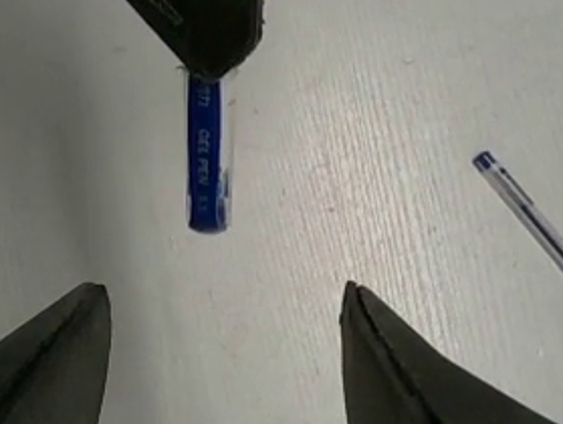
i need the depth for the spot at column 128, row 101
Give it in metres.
About 0.410 metres.
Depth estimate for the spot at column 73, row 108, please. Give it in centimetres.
About 40.8 centimetres.
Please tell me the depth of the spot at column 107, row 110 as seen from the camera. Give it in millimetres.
About 409 millimetres.
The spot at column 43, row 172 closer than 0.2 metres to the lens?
No.
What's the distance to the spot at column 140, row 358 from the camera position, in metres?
About 0.397 metres.
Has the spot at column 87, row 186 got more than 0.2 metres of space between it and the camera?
Yes.
